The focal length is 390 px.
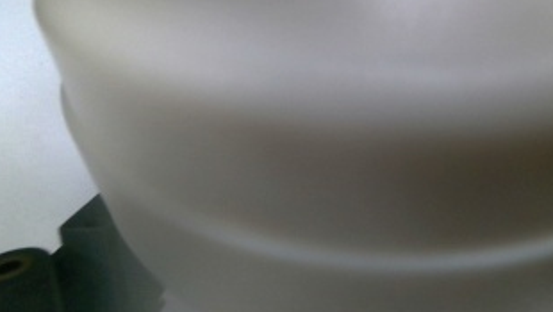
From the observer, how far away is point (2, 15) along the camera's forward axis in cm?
32.3

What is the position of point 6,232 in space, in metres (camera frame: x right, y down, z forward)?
(-0.107, 0.030, 0.166)

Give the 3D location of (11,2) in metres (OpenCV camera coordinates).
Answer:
(-0.220, -0.129, 0.341)

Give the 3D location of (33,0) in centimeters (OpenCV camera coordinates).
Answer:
(-20.3, -13.0, 33.9)

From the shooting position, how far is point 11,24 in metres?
0.309

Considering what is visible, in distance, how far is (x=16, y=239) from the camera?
0.163 meters

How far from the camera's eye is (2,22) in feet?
1.023

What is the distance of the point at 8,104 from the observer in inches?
9.10

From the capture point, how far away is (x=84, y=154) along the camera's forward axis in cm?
18.1

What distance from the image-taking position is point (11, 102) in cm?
23.3

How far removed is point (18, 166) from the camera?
0.194 meters

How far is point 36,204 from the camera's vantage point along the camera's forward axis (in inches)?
6.93
